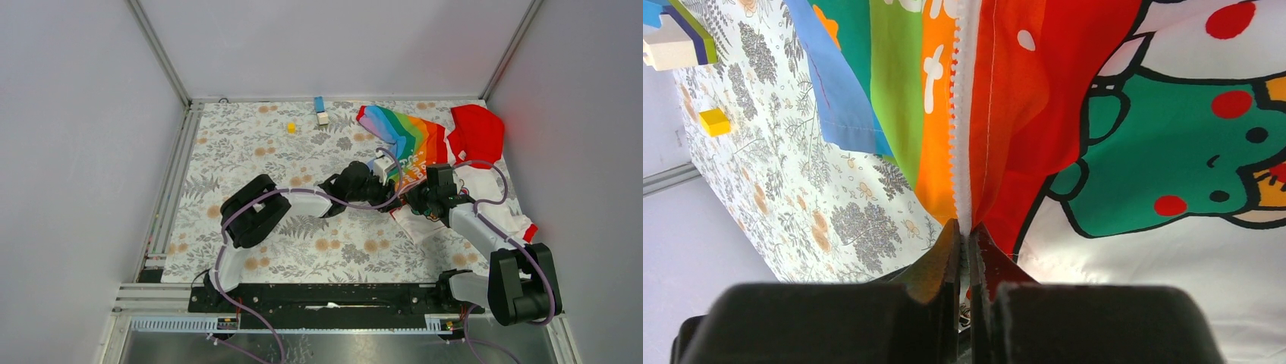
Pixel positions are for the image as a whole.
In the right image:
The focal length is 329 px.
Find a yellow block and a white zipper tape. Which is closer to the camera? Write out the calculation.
Yellow block: pixel (715, 122), depth ≈ 44.2 cm
White zipper tape: pixel (963, 136), depth ≈ 11.8 cm
Comparison: 11.8 < 44.2
Answer: white zipper tape
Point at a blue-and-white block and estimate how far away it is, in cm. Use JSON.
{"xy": [673, 47], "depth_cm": 34.3}
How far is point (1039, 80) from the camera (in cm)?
12.1
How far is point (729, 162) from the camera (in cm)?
54.0
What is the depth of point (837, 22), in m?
0.158
